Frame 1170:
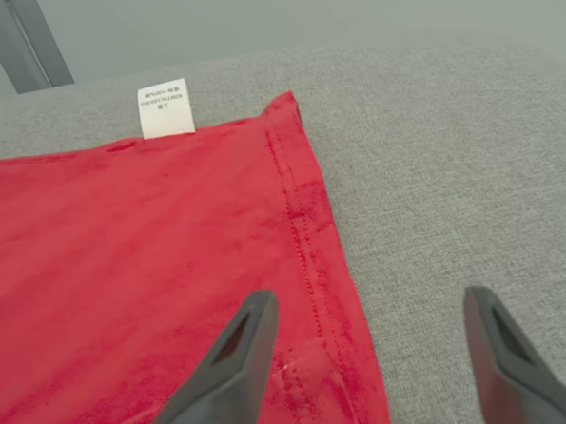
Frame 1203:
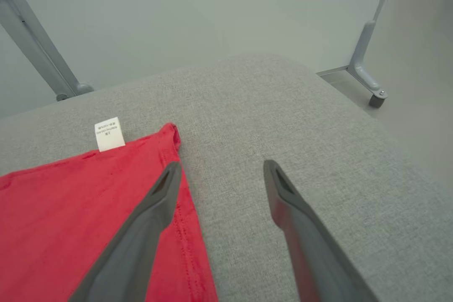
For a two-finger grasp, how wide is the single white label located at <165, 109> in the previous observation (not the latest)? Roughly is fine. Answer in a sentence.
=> That'd be about 27 millimeters.
